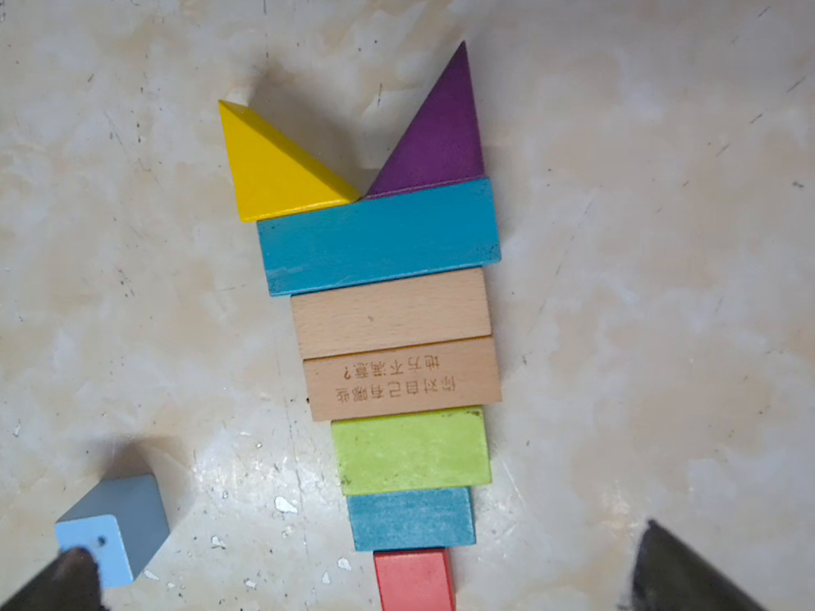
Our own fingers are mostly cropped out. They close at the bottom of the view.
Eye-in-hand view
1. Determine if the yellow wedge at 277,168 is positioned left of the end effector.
yes
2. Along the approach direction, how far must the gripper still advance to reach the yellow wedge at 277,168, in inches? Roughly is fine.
5 inches
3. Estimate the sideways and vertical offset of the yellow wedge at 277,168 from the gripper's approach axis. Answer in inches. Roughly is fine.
left by 1 inch, then up by 1 inch
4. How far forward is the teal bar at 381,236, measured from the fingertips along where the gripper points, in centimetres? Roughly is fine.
13 centimetres
